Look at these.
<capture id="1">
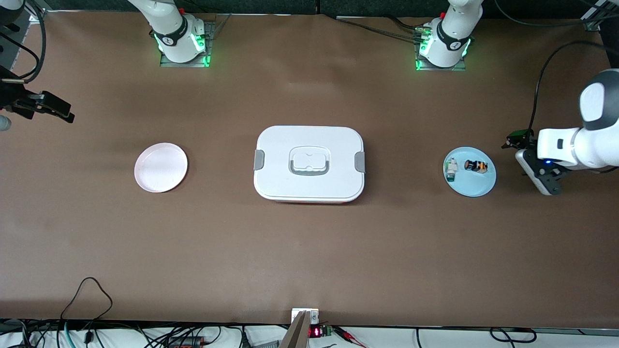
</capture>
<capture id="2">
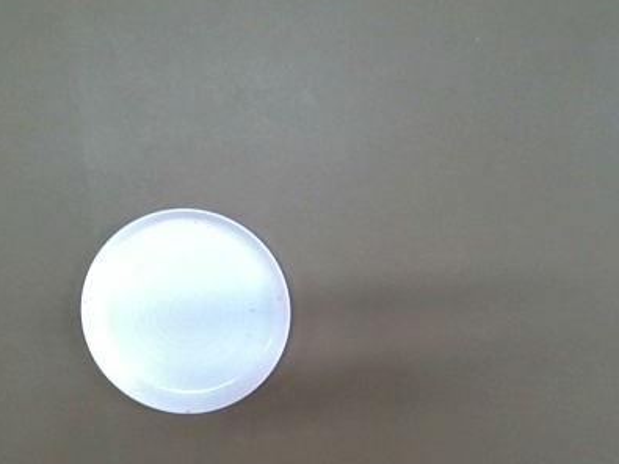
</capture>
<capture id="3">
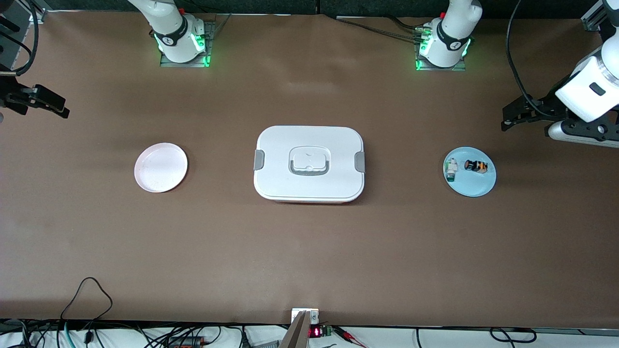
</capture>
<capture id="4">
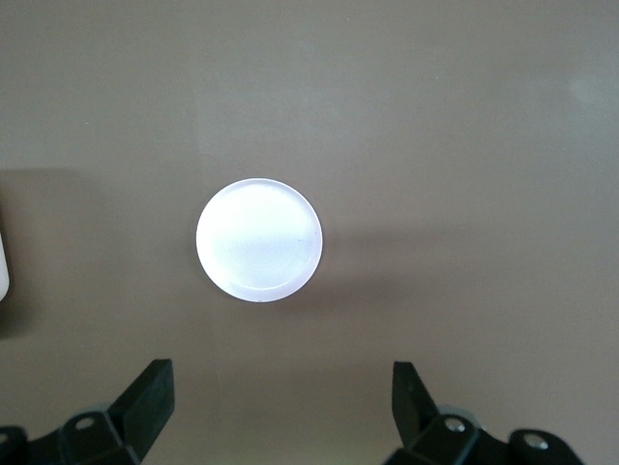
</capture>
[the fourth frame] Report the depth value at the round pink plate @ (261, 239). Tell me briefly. The round pink plate @ (261, 239) is at a depth of 0.564 m.
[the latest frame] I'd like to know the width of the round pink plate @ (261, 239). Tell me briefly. The round pink plate @ (261, 239) is approximately 0.185 m in width.
